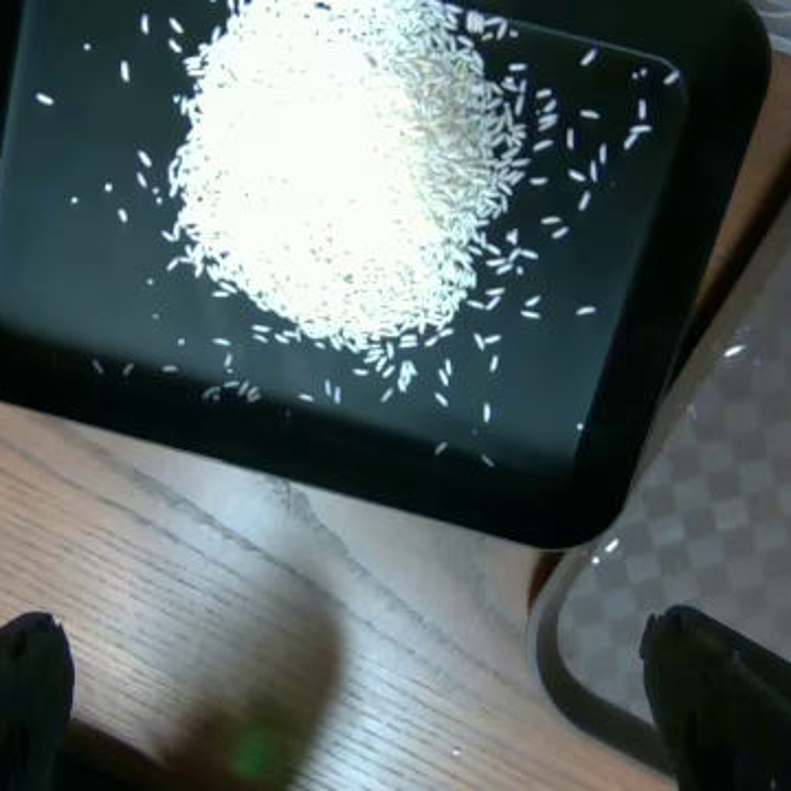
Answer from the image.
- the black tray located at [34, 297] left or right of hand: left
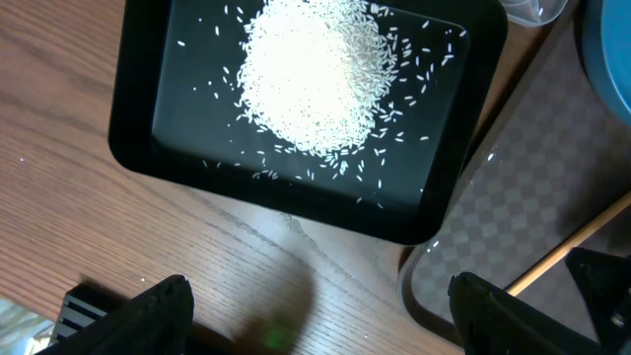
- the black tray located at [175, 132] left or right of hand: left
